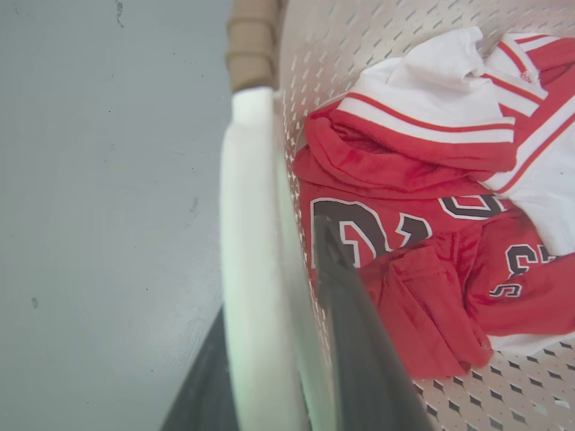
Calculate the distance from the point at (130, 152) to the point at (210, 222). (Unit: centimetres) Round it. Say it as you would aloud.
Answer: Fourteen centimetres
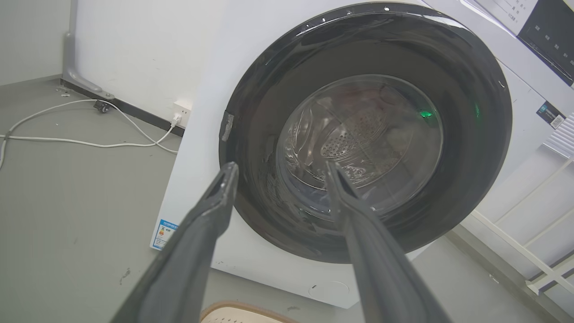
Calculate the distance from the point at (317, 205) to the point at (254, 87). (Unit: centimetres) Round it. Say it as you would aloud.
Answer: Twenty-nine centimetres
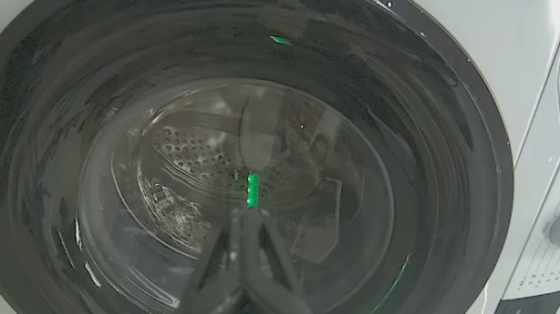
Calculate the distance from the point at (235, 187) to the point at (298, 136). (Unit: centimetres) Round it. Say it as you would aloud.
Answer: Nine centimetres
